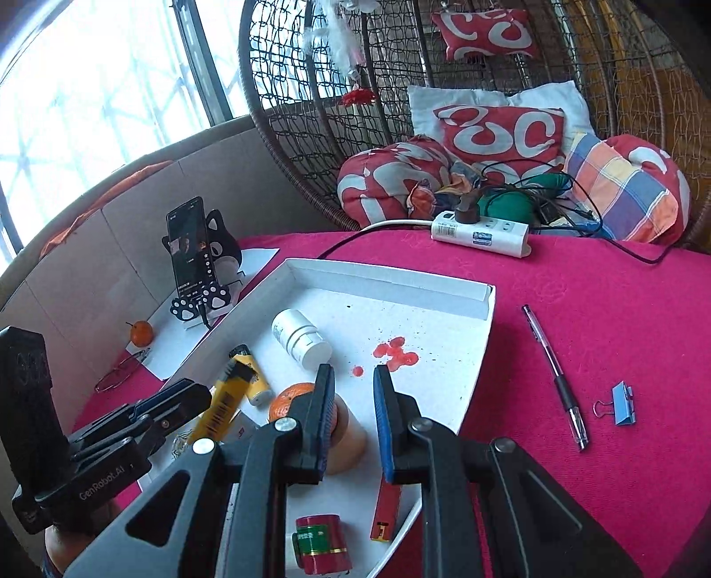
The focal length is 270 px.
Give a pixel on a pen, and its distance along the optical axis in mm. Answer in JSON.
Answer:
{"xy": [559, 377], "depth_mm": 158}

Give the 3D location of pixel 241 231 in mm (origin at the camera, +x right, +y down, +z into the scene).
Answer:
(-268, -166, 606)

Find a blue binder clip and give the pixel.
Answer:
(622,402)

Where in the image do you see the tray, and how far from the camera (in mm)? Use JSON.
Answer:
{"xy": [386, 278], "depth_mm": 273}

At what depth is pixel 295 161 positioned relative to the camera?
47.0 cm

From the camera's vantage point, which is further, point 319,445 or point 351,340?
point 351,340

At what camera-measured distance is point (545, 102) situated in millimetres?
477

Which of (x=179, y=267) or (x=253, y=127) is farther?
(x=253, y=127)

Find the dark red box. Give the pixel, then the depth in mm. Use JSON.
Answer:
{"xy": [386, 511], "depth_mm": 126}

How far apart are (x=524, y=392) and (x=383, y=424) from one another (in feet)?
0.500

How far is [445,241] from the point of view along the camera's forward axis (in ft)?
1.098

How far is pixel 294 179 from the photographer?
445 millimetres

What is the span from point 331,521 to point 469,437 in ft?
0.353

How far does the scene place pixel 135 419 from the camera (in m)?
0.129

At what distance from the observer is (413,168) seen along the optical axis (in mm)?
458

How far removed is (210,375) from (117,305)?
0.292 metres

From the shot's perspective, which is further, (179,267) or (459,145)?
(459,145)

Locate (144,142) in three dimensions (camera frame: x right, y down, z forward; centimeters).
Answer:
(-56.9, -42.9, 48.7)

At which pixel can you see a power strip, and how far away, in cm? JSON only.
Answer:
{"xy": [481, 234], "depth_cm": 29.2}

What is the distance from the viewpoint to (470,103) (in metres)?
0.611

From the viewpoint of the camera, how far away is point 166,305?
0.437 m

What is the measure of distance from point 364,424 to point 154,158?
602 millimetres
